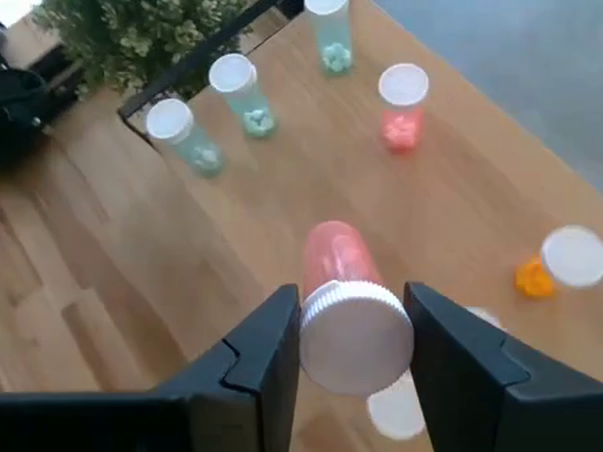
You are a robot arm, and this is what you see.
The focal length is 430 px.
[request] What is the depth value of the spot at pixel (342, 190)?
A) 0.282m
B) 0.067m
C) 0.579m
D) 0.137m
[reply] A)
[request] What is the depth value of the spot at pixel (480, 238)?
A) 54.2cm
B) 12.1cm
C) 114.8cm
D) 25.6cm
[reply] D)
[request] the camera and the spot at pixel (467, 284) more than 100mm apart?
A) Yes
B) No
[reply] A)
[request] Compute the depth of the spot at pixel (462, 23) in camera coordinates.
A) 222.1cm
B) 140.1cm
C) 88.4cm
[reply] B)
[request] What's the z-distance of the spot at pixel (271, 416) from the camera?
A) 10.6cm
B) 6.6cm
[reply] B)
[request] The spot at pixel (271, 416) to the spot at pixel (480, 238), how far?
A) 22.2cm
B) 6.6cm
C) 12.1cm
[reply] A)
